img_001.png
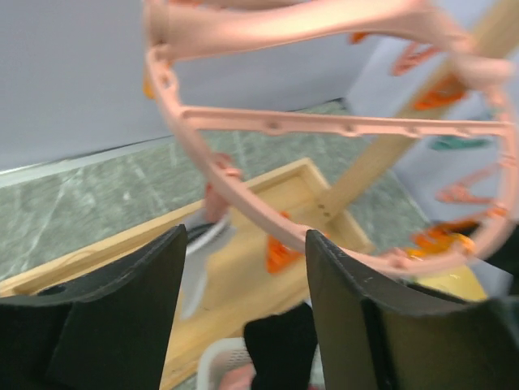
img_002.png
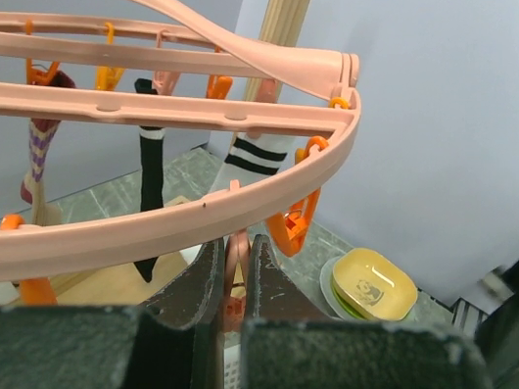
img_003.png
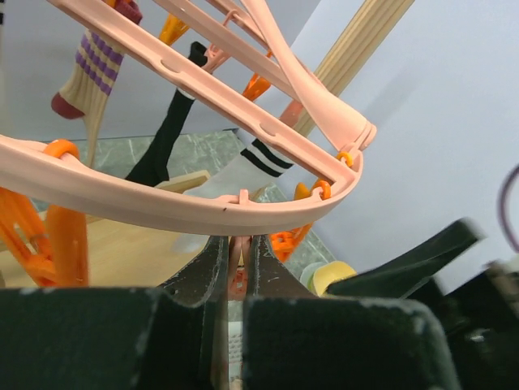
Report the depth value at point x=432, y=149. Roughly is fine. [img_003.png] The camera sees point x=432, y=149 at a depth of 0.65 metres.
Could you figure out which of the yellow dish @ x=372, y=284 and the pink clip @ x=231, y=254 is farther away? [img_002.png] Measured from the camera, the farther of the yellow dish @ x=372, y=284 and the pink clip @ x=231, y=254 is the yellow dish.
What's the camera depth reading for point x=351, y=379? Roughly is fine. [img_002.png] Along the camera's viewing axis, point x=351, y=379 is 0.03 metres out.
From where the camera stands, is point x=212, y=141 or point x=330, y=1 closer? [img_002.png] In the comparison between point x=212, y=141 and point x=330, y=1, the closer to the camera is point x=330, y=1.
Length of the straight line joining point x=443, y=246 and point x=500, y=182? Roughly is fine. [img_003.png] Straight-line distance, point x=443, y=246 to point x=500, y=182: 0.47 metres.
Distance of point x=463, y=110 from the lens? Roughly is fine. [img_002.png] Point x=463, y=110 appears at a camera distance of 0.67 metres.
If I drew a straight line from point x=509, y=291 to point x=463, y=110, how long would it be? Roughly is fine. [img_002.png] The actual distance between point x=509, y=291 and point x=463, y=110 is close to 0.55 metres.
